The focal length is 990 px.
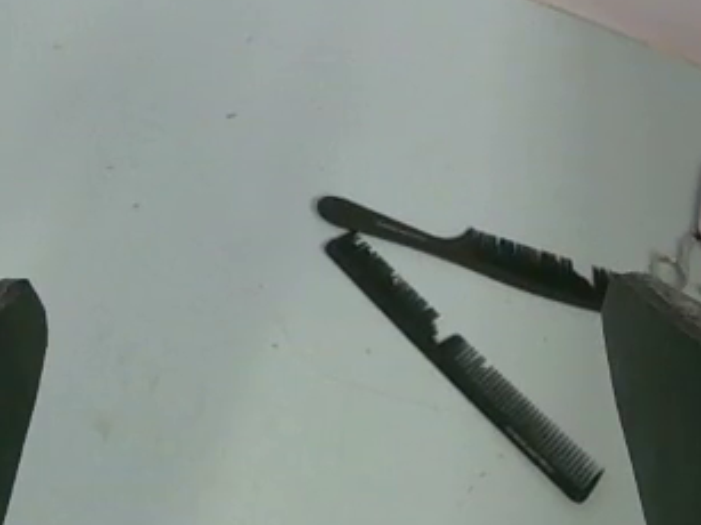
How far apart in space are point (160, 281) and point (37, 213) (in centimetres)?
7.2

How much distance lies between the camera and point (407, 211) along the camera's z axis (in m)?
0.576

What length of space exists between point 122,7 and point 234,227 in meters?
0.180

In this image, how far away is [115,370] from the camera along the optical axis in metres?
0.452

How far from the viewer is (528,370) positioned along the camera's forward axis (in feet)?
1.751

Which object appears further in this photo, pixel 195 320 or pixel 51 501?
pixel 195 320

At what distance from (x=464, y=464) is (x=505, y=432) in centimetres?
3.1

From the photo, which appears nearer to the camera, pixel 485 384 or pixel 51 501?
pixel 51 501

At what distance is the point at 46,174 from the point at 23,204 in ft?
0.079

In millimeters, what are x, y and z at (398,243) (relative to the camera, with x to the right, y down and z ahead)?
(27, -12, 558)

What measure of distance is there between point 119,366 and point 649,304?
355 millimetres

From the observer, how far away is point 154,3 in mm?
616

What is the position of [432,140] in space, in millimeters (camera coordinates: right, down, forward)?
(52, -78, 622)

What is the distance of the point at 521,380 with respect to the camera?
0.528 metres

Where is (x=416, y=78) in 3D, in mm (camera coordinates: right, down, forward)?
(45, -125, 658)

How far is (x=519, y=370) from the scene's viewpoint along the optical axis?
20.92 inches

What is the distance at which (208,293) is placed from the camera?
495 mm

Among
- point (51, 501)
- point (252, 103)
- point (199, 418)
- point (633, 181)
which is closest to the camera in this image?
point (51, 501)

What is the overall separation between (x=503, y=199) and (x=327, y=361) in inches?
7.08

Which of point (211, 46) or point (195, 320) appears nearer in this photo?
point (195, 320)

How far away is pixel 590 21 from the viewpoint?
0.777 metres

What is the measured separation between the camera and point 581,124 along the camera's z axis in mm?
687

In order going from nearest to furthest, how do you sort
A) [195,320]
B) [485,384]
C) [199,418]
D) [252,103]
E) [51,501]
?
[51,501] → [199,418] → [195,320] → [485,384] → [252,103]
